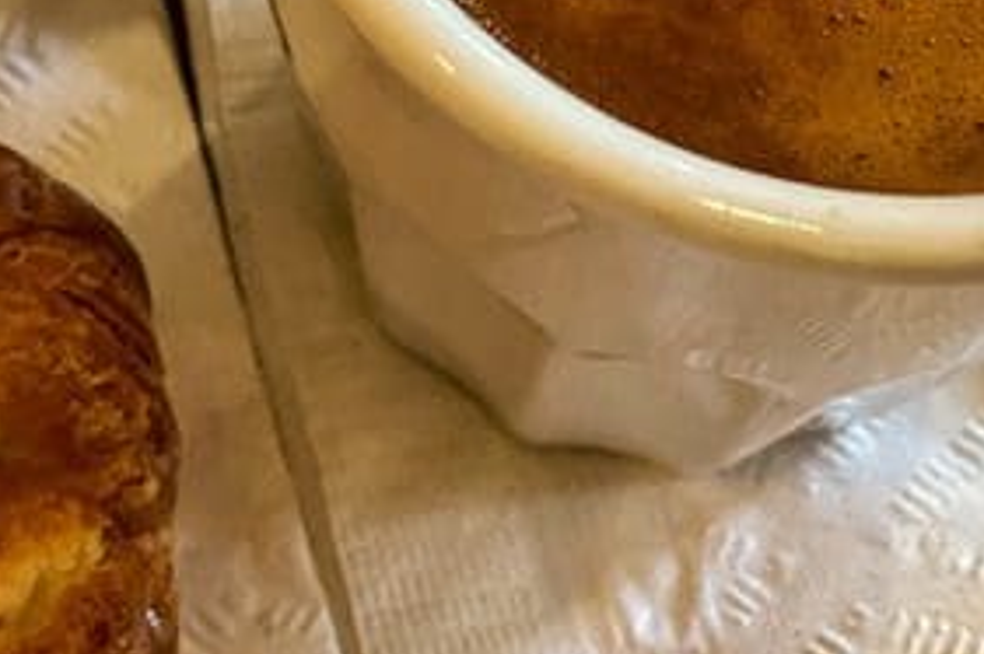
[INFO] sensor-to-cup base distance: 294 mm.
